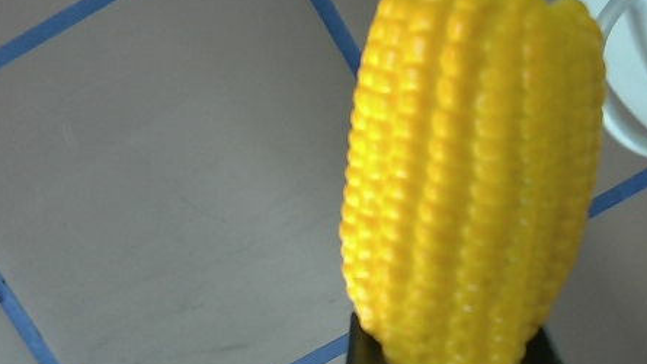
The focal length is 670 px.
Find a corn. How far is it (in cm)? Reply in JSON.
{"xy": [476, 139], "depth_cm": 12.4}
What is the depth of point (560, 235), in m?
0.13
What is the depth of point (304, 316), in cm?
39.1
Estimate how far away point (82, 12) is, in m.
0.37
